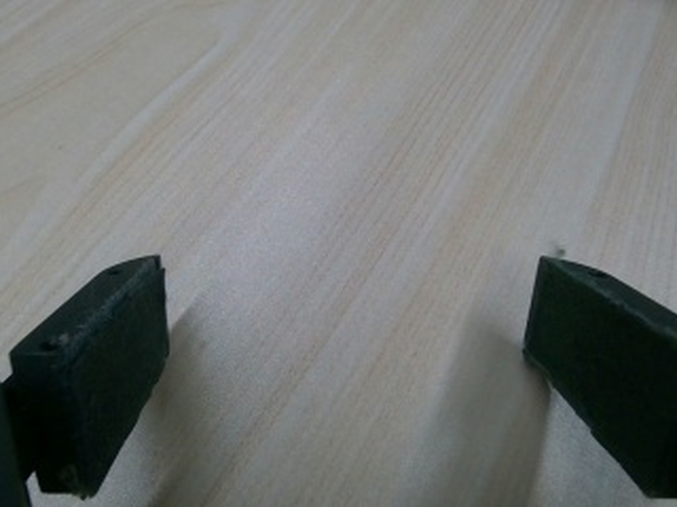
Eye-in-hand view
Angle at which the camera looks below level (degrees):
62°
